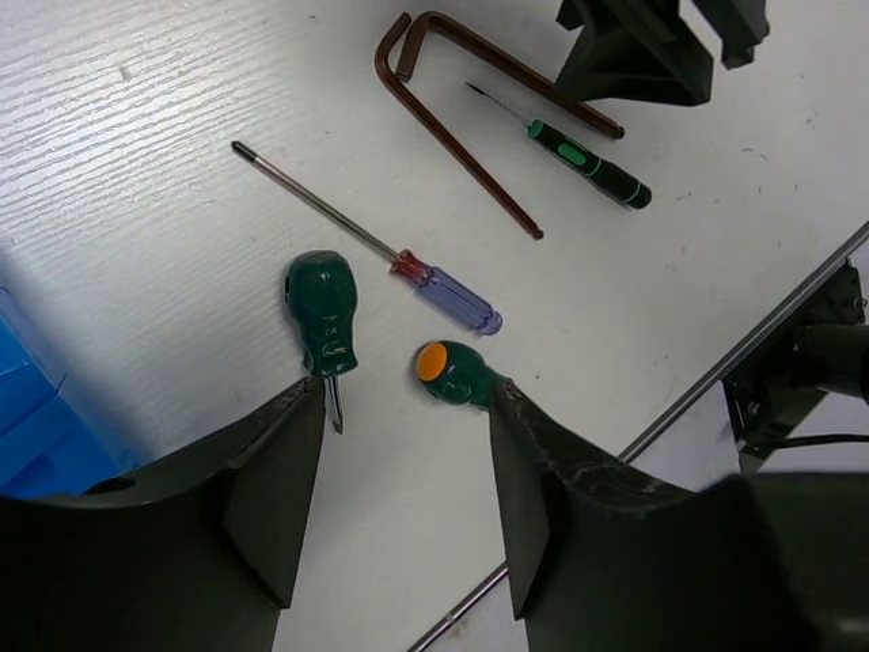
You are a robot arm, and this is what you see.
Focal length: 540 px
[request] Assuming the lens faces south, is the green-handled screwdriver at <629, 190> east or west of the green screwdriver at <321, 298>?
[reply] west
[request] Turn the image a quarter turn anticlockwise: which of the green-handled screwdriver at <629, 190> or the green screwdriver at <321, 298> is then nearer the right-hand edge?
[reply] the green screwdriver
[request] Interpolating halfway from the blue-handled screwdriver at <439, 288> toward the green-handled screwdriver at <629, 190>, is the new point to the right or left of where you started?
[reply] right
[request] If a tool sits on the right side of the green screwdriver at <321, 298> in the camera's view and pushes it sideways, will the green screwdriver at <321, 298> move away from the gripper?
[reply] yes
